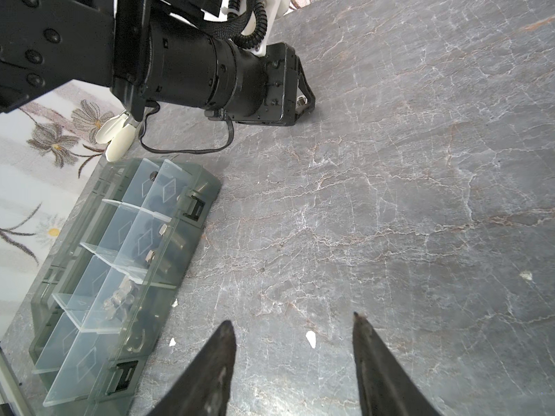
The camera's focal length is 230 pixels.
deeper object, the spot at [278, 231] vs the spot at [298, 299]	the spot at [278, 231]
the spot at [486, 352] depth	14.9 centimeters
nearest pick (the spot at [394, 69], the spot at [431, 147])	the spot at [431, 147]
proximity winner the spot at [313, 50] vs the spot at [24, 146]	the spot at [313, 50]
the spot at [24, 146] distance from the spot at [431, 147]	81.9 centimeters
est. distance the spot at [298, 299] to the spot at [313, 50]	33.5 centimeters
